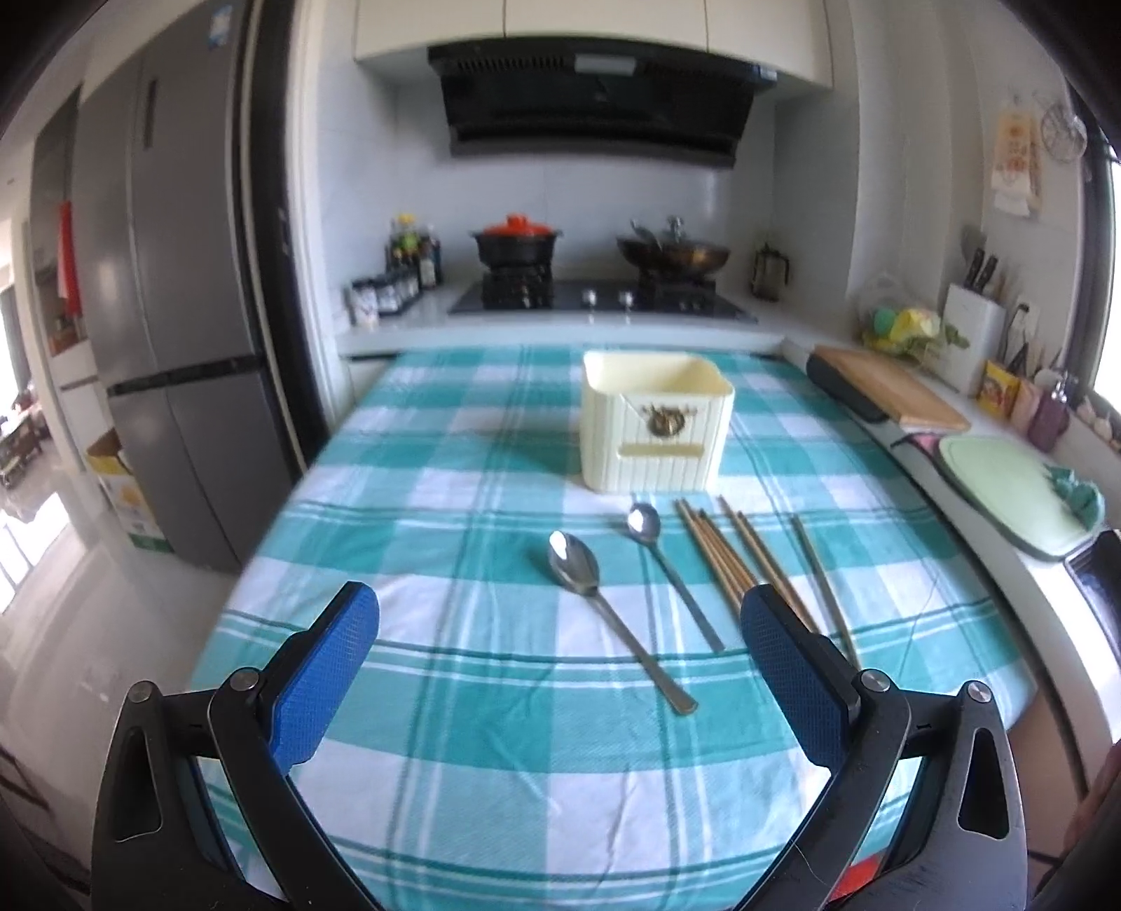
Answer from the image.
**Question:** Which is farther away in this picture, the red lid or the cream utensil holder?
**Answer:** The red lid

**Question:** How wide should I open the fingers to get around the cream utensil holder?
**Answer:** 16.2 cm

**Question:** How much distance separates the camera from the metal spoon seen at (574,564)?
**Answer:** 37.2 cm

